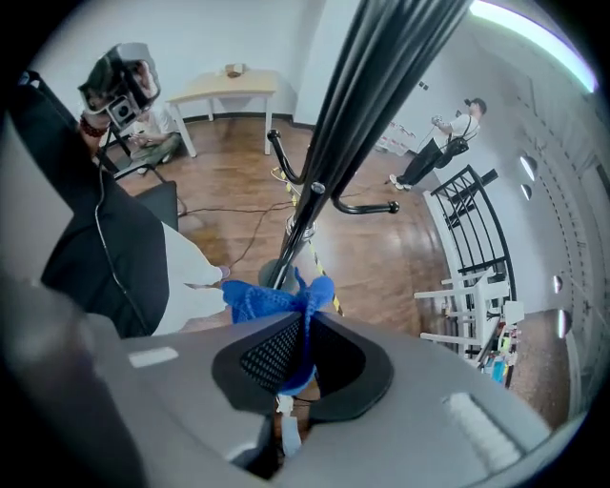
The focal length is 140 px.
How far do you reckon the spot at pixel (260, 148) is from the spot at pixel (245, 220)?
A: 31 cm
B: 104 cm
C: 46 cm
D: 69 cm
B
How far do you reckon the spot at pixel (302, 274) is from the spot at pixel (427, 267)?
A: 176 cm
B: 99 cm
A
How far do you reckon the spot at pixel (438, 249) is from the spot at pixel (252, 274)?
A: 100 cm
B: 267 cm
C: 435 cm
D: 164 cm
B
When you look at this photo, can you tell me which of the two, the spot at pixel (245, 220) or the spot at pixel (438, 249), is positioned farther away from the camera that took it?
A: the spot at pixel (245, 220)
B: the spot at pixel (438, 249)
B
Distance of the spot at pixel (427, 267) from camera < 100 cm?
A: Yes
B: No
B
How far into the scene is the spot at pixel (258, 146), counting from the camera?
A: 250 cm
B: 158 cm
B
